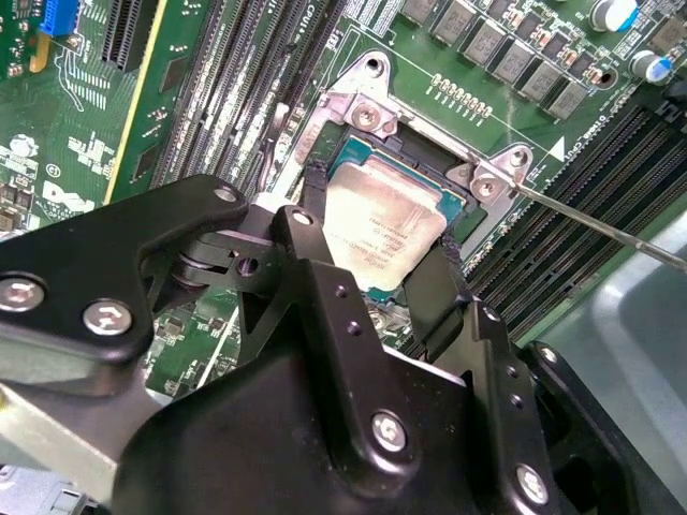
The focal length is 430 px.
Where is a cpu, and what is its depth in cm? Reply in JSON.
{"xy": [382, 226], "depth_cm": 14.5}
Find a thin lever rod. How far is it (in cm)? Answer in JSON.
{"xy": [601, 226], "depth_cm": 10.5}
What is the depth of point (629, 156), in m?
0.14
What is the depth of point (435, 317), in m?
0.13
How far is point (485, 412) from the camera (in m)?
0.08
